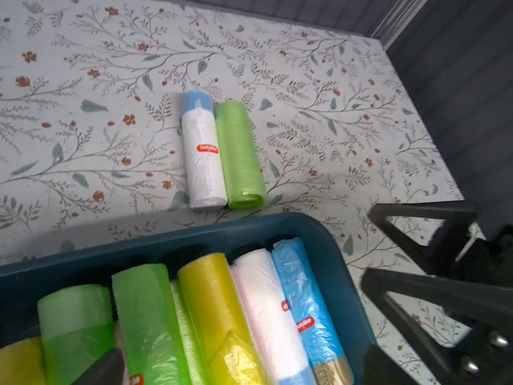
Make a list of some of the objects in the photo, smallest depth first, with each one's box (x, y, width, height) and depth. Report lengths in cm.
- white plastic bag roll: [181, 91, 46, 120]; 29.6 cm
- green plastic bag roll: [215, 101, 53, 108]; 30.9 cm

